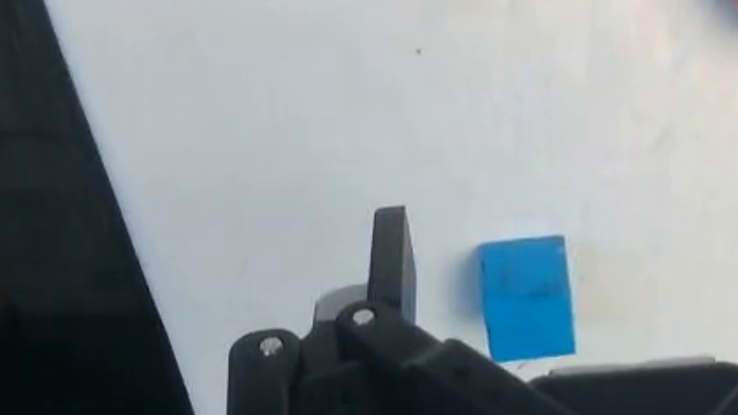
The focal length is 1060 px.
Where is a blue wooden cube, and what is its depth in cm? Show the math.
Pixel: (528, 296)
Endpoints: (520, 240), (532, 359)
Size in pixels = sqrt((532 - 520)^2 + (359 - 240)^2) = 120 px
Actual size ≈ 6.8 cm
Depth = focal length * actual size / size in pixels = 1060 * 6.8 / 120 = 60.1 cm
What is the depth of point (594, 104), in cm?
55.5
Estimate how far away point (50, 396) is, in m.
1.714
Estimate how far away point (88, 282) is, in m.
1.638
